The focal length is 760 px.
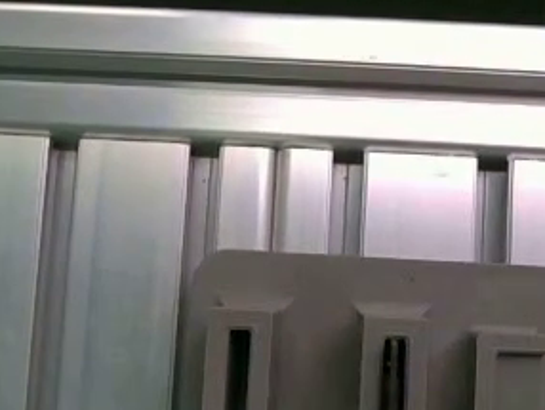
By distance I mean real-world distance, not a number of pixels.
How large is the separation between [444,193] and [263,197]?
4.9cm

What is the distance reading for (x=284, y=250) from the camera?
202 millimetres

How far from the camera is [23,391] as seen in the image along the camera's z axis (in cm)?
20.2

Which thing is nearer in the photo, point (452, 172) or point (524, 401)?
point (524, 401)

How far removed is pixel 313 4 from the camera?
1.030m

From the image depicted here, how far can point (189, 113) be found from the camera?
0.207 meters

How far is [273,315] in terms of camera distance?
0.572 ft

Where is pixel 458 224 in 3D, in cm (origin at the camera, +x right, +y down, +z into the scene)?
(5.0, 0.5, 20.0)

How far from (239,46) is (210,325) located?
77 millimetres

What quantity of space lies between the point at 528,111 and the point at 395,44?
0.133 feet

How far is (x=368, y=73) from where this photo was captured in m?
0.205

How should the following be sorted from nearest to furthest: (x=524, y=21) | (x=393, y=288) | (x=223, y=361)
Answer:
(x=223, y=361)
(x=393, y=288)
(x=524, y=21)

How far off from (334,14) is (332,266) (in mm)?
881

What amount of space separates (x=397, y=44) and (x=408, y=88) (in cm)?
1.2

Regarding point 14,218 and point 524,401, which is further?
point 14,218

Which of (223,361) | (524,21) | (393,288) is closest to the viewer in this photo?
(223,361)

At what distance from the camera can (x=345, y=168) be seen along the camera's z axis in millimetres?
207

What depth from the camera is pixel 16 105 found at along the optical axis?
0.686 ft

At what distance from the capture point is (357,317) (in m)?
0.193

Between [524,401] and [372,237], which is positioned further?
[372,237]

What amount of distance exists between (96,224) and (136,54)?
47 mm

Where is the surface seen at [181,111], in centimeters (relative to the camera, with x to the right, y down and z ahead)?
(-2.4, -2.5, 20.7)

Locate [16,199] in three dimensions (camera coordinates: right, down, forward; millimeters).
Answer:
(-68, -1, 207)
